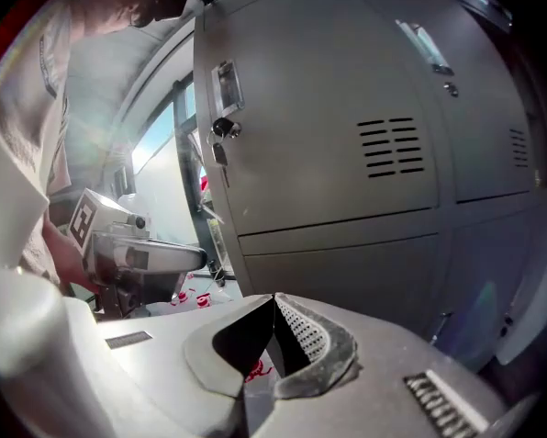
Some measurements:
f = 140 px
Query: Where in the image do you see a grey locker door, and how far from the camera (in mm)?
Result: 348,128, 120 mm
Query: Do you see a key anywhere? True or false?
Result: true
